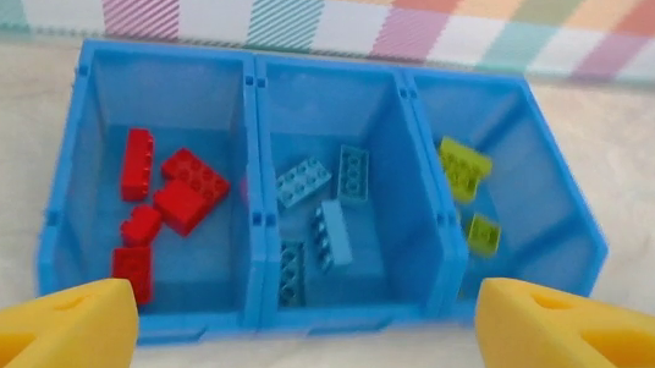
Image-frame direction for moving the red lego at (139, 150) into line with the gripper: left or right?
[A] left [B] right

B

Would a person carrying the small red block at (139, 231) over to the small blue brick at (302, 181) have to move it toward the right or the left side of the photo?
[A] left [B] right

B

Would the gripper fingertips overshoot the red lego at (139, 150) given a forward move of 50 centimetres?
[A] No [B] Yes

B

